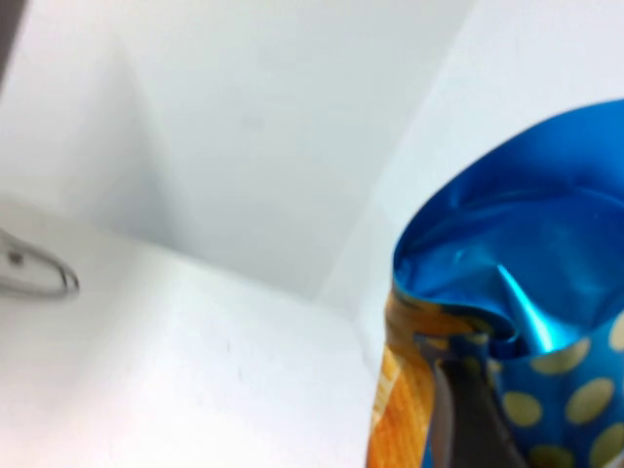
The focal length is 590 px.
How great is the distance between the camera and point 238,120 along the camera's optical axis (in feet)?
2.761

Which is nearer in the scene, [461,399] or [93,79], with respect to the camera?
[461,399]

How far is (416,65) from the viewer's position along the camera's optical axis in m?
0.850

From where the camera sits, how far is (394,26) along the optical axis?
32.19 inches

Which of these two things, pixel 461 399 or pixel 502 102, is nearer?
pixel 461 399

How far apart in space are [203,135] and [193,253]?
0.653 feet

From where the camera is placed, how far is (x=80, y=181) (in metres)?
0.850

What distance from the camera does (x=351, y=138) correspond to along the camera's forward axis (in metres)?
0.888

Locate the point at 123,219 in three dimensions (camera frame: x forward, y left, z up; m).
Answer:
(0.892, 0.281, 0.040)

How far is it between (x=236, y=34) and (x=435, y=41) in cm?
27.9

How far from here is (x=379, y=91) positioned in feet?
2.812

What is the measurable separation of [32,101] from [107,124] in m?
0.096

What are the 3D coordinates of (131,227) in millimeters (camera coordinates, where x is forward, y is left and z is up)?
(901, 272, 29)

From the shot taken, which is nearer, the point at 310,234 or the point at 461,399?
the point at 461,399

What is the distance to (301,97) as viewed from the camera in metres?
0.840

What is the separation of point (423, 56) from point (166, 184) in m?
0.415

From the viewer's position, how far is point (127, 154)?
84.1 centimetres
